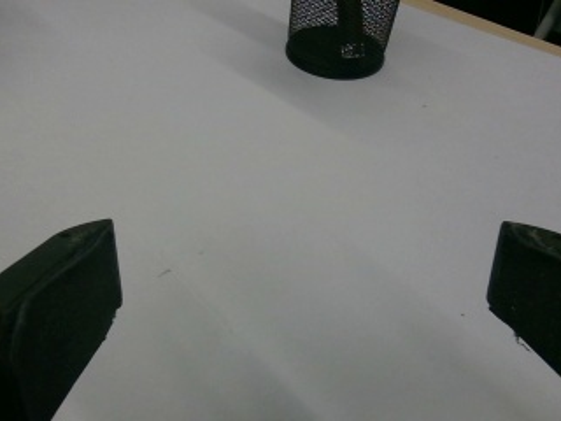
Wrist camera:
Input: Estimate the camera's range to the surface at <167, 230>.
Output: ~19.1 centimeters
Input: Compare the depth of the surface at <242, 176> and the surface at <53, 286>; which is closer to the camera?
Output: the surface at <53, 286>
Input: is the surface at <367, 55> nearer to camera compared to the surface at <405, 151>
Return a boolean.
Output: false
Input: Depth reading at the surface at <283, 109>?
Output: ~26.7 centimeters
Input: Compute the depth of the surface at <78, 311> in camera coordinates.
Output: ~6.9 centimeters
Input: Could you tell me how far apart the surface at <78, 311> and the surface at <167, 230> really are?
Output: ~12.4 centimeters
